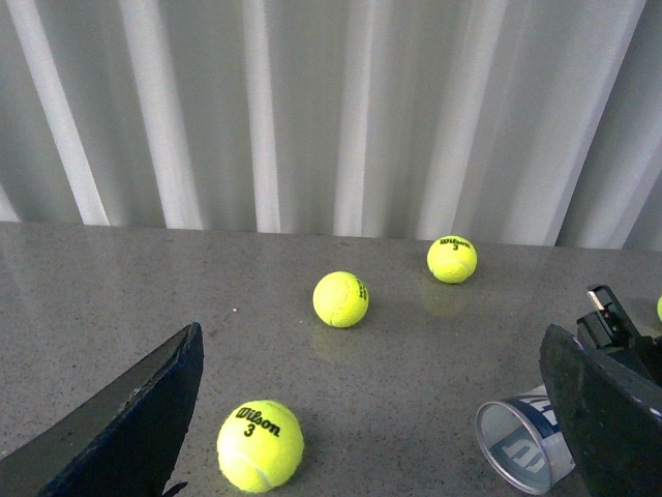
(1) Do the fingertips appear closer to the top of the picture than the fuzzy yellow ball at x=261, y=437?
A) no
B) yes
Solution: B
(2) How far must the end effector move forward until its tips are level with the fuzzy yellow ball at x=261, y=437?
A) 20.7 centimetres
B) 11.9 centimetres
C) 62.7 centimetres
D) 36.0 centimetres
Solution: B
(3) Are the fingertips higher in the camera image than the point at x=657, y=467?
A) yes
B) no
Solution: A
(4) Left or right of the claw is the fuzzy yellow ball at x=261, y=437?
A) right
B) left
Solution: B
